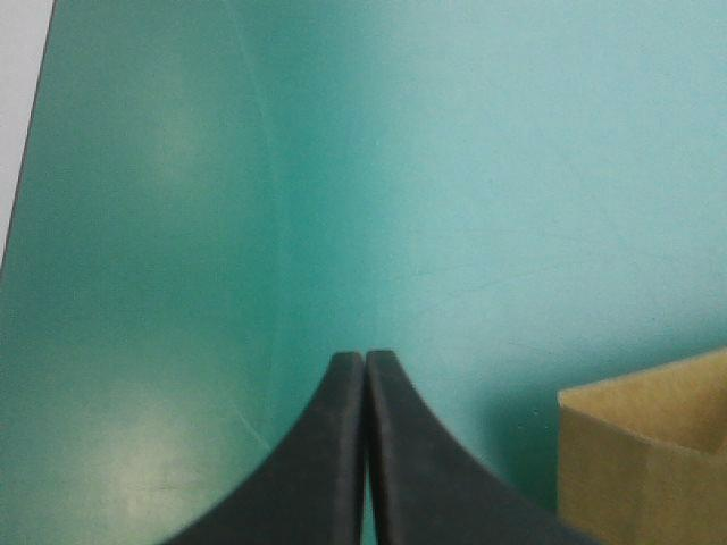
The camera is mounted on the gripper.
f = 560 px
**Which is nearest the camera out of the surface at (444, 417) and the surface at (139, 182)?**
the surface at (444, 417)

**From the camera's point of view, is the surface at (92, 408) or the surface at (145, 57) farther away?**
the surface at (145, 57)

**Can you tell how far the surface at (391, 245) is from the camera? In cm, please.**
about 39.9 cm

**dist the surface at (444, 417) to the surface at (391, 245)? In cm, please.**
about 12.1 cm

